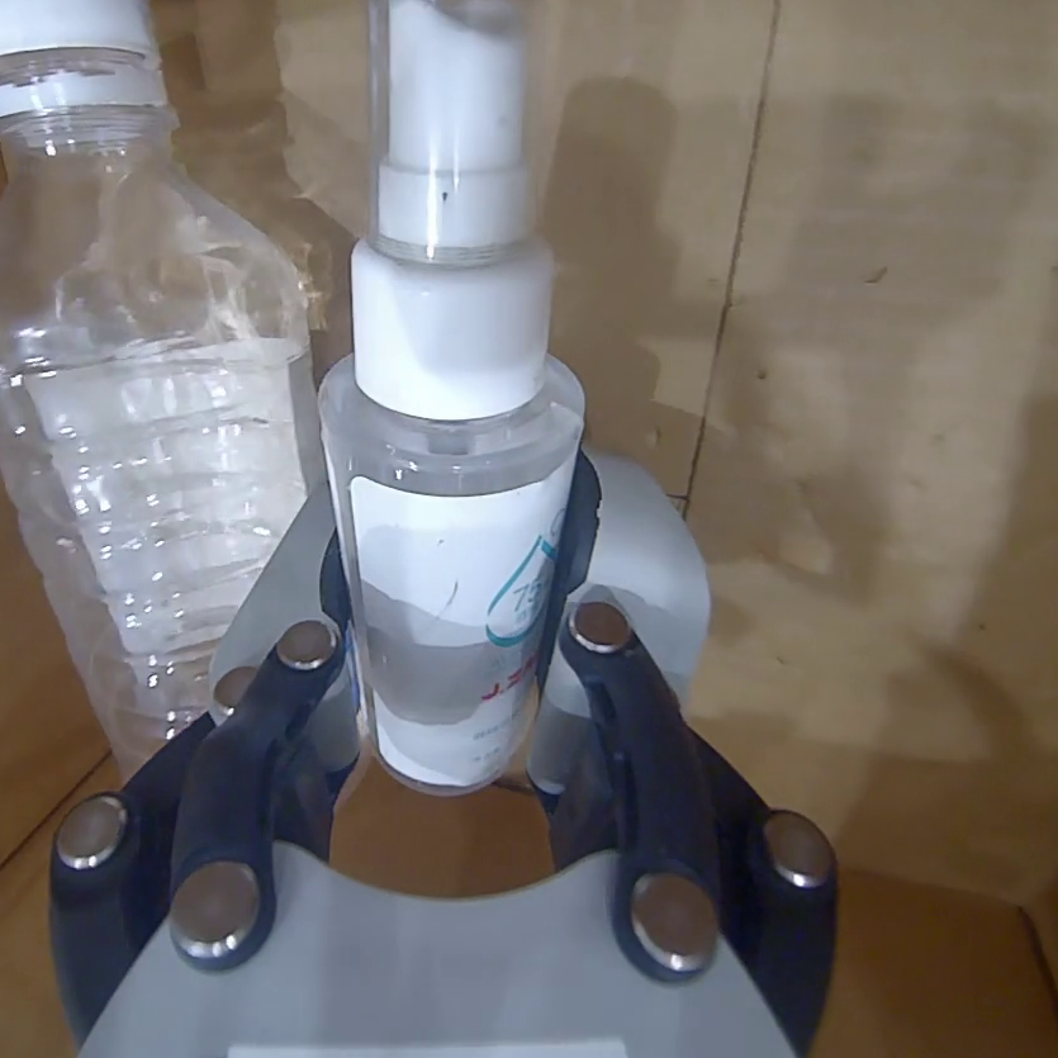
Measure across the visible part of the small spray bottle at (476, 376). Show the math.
Physical size ≈ 3.8 cm
Endpoints: (327, 376), (573, 376)
Apparent size = 573 − 327 = 246 px
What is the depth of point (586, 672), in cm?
7.7
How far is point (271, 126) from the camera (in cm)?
12.5
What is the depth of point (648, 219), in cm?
11.0
